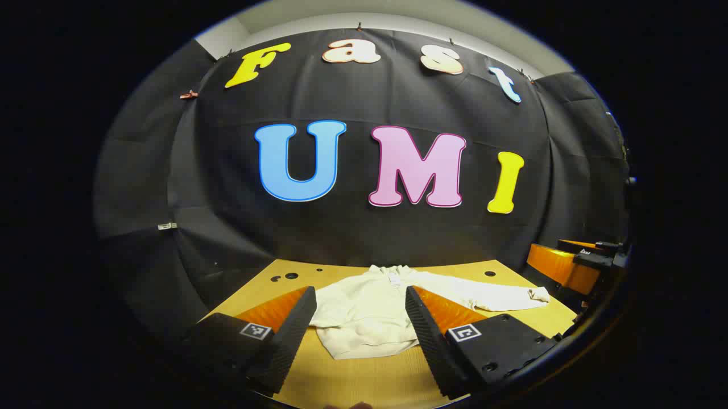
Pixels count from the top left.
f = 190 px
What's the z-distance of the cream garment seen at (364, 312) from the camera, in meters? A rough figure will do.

About 0.44 meters.

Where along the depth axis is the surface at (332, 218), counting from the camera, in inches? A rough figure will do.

About 26 inches.

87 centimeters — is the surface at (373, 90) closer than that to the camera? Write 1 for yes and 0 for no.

1

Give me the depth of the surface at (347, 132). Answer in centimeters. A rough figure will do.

About 56 centimeters.

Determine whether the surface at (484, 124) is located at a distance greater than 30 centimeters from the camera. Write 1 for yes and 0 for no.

1

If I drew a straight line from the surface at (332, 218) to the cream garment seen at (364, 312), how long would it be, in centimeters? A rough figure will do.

About 38 centimeters.

